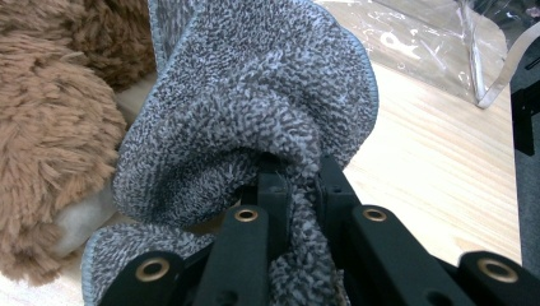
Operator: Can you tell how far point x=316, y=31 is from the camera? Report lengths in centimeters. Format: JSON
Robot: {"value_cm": 10.1}
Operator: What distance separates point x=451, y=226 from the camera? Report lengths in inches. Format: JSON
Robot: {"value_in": 8.4}
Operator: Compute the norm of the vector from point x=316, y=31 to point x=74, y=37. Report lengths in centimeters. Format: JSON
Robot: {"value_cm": 14.6}
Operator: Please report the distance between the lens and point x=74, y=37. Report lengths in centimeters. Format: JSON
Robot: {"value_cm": 16.1}
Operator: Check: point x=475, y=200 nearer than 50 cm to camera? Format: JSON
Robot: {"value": true}
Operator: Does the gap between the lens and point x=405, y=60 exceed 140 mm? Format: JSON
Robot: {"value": true}
